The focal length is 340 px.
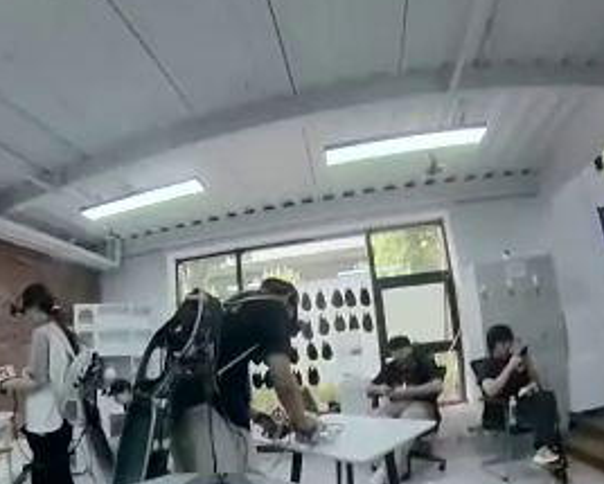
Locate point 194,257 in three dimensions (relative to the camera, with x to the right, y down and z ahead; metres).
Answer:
(-1.659, 0.221, 5.161)

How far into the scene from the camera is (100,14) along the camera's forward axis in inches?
64.33

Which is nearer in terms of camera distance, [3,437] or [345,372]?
[3,437]

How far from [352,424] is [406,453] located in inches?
59.12

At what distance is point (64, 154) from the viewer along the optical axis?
8.955 ft

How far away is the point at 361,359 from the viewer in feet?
12.835

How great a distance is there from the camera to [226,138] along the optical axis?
2.755 metres

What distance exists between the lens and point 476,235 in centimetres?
452.9

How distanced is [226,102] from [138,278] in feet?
11.549

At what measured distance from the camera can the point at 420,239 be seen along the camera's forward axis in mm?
4794

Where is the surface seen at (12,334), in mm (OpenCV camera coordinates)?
(-3411, 1005, 3034)

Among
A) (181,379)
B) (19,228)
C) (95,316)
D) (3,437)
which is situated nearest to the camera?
(181,379)

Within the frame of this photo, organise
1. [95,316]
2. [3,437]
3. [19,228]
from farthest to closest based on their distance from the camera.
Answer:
1. [95,316]
2. [19,228]
3. [3,437]

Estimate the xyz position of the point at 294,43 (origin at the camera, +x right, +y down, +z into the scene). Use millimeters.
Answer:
(-10, -1325, 2214)

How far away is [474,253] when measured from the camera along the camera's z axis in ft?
14.674

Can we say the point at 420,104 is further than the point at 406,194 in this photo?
No

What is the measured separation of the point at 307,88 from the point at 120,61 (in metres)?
1.383

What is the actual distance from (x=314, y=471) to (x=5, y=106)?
438.0 cm

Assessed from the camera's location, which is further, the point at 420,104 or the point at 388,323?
the point at 388,323

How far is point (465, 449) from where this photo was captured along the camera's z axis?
3309 mm

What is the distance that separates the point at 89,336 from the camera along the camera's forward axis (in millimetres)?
3886

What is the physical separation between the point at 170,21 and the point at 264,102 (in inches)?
39.94

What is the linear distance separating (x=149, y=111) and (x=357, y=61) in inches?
63.58
